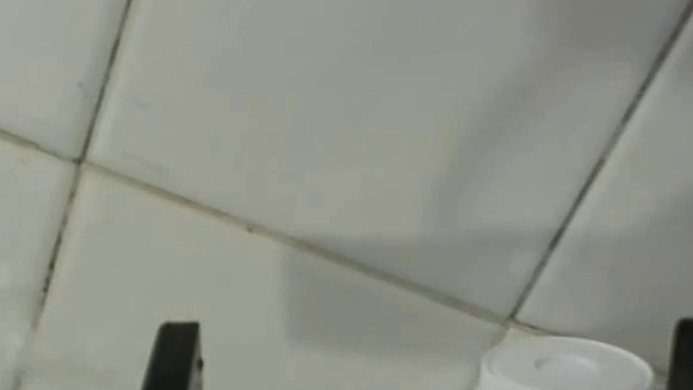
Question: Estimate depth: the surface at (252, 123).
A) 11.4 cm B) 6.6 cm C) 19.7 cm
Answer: C)

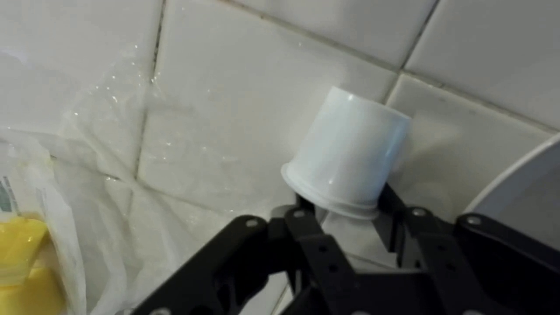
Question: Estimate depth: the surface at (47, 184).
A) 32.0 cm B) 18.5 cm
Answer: B)

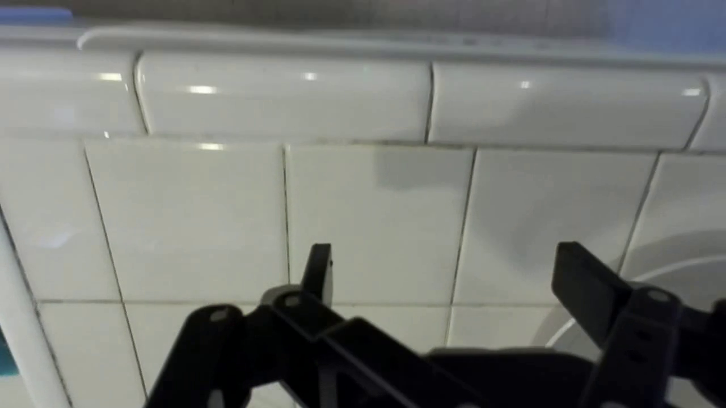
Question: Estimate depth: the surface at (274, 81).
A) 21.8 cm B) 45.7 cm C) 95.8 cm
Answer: A)

